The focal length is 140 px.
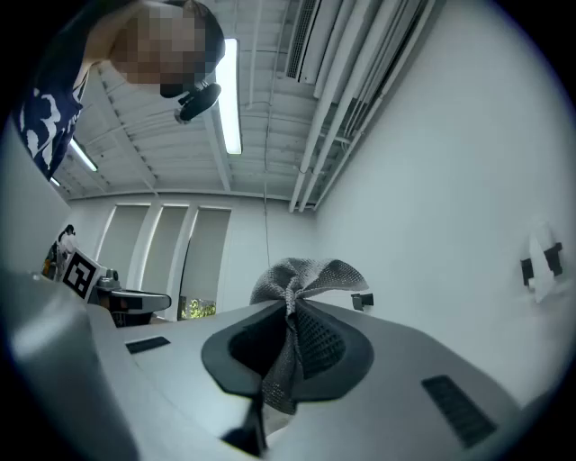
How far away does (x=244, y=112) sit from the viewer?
1396mm

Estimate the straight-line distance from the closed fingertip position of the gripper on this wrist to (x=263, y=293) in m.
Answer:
0.02

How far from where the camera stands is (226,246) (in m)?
2.33

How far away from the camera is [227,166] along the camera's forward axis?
212.5 cm

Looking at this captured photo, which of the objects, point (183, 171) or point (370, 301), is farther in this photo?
point (183, 171)

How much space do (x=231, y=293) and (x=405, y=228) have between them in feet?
7.75

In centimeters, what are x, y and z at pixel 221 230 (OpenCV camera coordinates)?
(-136.9, -2.8, 252.6)

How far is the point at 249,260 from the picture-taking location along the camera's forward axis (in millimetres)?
2270

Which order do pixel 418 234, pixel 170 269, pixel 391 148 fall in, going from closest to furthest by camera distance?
pixel 418 234, pixel 391 148, pixel 170 269

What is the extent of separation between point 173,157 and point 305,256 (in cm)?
307.9

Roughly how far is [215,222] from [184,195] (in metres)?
1.13

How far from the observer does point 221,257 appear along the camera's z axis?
2322 mm

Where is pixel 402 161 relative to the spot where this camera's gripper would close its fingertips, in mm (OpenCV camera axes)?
(869, -602, 708)

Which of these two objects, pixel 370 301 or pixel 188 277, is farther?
pixel 188 277

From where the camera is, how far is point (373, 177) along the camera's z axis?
1.16m

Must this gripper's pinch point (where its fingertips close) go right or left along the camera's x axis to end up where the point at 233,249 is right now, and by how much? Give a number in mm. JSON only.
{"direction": "left", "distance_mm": 1020}

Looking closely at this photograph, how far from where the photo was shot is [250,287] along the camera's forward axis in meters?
2.08

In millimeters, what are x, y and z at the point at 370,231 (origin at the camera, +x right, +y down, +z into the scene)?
(748, -5, 1191)

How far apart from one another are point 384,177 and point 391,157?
7.49 inches

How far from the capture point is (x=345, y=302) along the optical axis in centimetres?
143.5

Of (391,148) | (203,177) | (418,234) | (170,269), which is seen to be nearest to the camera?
(418,234)

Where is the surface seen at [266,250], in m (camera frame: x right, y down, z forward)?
(-0.431, 0.325, 2.378)

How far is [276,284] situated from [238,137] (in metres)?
1.84

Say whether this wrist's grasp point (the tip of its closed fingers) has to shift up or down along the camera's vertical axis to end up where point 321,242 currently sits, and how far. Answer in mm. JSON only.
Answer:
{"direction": "down", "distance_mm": 126}

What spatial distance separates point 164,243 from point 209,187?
4.847ft

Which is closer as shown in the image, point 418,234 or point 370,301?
point 418,234

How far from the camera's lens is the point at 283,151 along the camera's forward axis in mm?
1986
